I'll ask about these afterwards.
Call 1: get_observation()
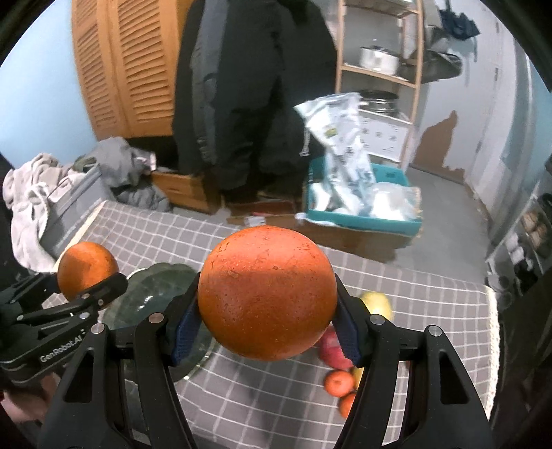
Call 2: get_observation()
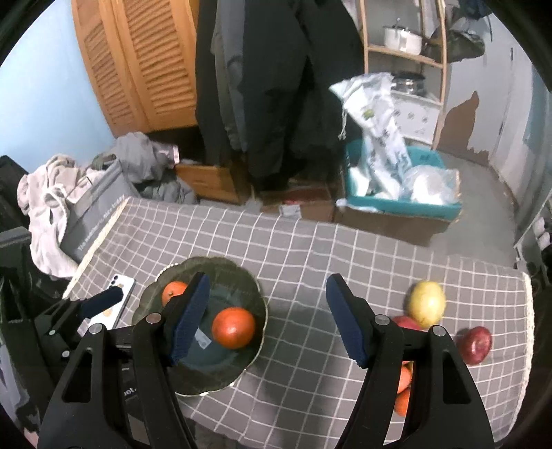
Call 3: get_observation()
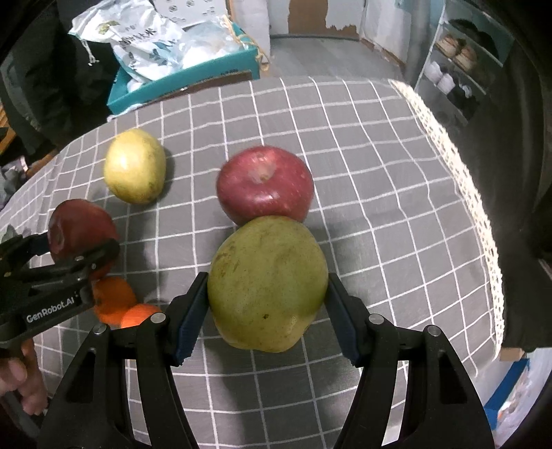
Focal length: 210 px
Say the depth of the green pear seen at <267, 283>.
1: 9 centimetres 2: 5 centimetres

1

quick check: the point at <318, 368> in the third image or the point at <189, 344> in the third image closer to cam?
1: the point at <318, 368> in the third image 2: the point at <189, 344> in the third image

2

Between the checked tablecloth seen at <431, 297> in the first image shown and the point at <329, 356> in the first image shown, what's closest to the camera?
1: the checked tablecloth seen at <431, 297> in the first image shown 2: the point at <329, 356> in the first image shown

2

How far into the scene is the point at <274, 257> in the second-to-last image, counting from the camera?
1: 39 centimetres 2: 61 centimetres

1

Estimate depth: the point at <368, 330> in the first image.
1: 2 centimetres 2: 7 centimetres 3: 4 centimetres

2

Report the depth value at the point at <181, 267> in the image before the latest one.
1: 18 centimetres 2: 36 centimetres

2

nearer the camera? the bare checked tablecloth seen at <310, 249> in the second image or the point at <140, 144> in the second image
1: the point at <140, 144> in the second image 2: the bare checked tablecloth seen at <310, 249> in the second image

2

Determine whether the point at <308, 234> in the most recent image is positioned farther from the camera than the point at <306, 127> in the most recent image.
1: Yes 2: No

2

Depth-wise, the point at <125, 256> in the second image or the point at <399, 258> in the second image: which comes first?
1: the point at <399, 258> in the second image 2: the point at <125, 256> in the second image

1

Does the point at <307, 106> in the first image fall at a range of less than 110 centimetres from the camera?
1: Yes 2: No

1

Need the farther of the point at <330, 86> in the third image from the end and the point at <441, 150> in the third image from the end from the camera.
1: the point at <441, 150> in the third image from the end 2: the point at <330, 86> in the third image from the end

1

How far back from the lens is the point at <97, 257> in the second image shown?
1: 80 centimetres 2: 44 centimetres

2

